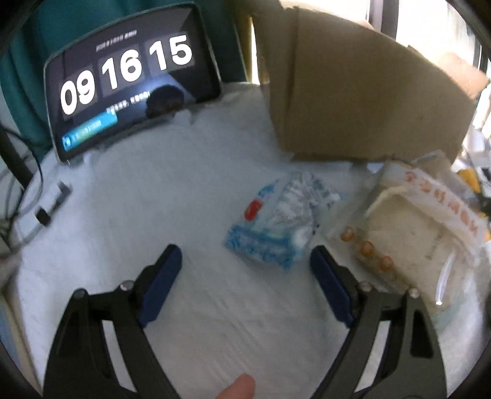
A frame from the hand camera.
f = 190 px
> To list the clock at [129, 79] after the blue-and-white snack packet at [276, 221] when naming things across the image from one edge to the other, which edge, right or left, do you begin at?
right
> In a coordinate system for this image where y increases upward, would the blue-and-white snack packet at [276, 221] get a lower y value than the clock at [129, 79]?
yes
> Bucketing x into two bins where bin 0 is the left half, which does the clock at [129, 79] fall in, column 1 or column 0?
column 0
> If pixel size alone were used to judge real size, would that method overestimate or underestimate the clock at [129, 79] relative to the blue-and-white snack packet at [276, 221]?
underestimate
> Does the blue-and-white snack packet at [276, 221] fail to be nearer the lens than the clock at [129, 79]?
no
